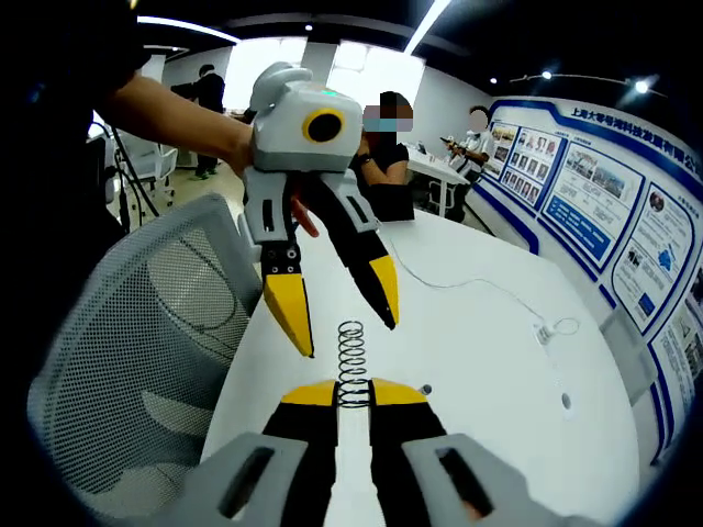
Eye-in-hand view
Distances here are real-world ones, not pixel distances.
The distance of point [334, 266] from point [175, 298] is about 0.277 meters.
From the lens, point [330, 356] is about 0.280 meters away.
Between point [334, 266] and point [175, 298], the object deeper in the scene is point [334, 266].
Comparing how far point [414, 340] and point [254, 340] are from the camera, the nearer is point [254, 340].
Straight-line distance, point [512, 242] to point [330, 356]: 3.223 meters.
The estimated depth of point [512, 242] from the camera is 2.614 meters.
